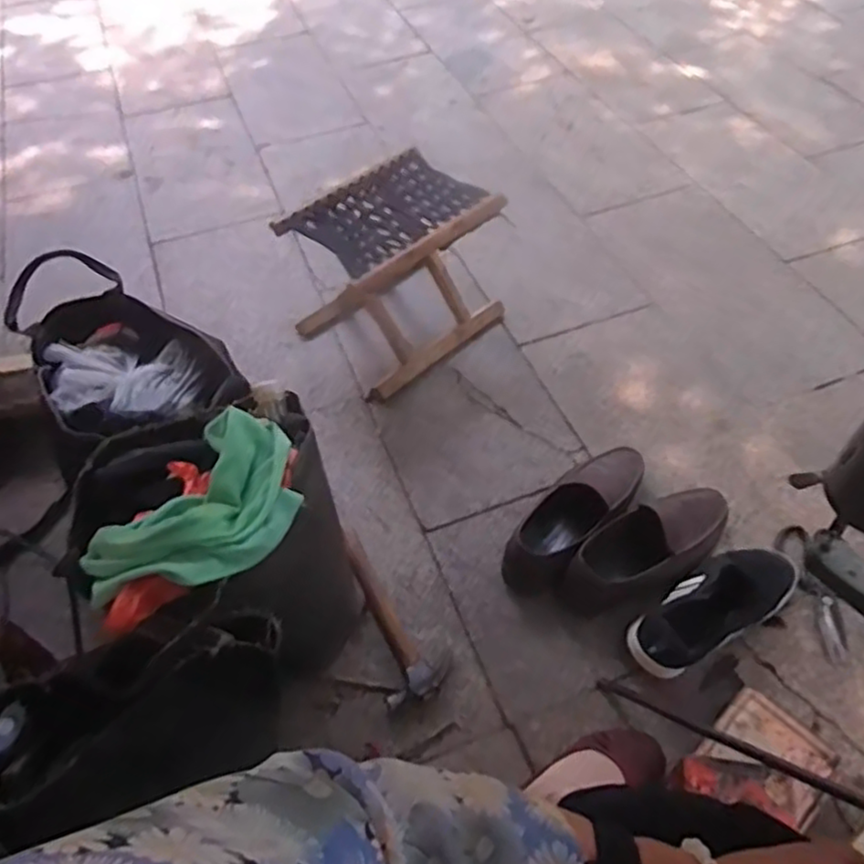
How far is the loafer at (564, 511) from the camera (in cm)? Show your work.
Edges: (635, 449), (506, 585)
Real size parallel to the image plane ≈ 26.7 cm
Size in the image = √((635 - 506)² + (585 - 449)²) = 187 px
Focal length ≈ 680 px
Depth = focal length · real size / size in the image = 680 · 26.7 / 187 = 97.1 cm
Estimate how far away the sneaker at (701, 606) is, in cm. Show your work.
Edges: (631, 656), (789, 559)
Real size parallel to the image plane ≈ 23.6 cm
Size in the image = √((789 - 631)² + (656 - 559)²) = 185 px
Depth = focal length · real size / size in the image = 680 · 23.6 / 185 = 86.7 cm
